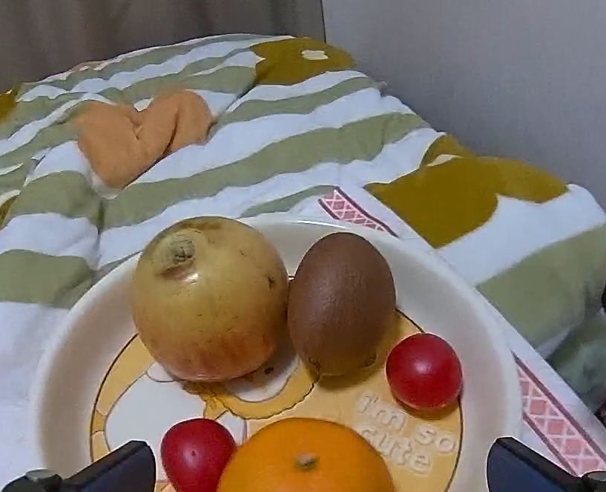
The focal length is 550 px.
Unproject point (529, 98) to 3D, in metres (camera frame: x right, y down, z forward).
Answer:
(0.351, -0.241, 0.799)

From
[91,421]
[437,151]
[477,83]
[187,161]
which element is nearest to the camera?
[91,421]

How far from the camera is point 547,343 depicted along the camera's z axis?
456 mm

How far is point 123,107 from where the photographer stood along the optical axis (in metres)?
0.854

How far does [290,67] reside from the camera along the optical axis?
0.967m

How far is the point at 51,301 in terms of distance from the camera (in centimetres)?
52.9

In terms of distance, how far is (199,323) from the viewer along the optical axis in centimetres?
21.4

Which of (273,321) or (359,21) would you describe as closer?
(273,321)

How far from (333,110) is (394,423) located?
65.8 centimetres

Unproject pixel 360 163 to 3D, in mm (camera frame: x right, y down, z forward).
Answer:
(74, -110, 727)

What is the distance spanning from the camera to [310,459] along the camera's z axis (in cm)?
16.2

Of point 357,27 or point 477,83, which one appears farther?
point 357,27

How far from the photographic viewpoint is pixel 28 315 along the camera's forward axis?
19.78 inches

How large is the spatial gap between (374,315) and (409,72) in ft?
3.039

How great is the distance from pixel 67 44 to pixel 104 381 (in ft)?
3.879

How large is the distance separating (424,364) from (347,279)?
0.156 ft

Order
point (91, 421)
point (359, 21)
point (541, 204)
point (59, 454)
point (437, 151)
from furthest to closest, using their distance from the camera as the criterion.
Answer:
point (359, 21) > point (437, 151) > point (541, 204) > point (91, 421) > point (59, 454)

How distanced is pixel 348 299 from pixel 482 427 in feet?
0.250

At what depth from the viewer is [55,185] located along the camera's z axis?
2.136ft

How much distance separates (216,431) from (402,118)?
0.673 meters

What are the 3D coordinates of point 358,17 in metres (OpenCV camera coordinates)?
(0.117, -0.507, 1.145)

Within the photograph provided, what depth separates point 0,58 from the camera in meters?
1.121

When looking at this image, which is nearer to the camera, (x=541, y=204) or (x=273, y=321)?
(x=273, y=321)
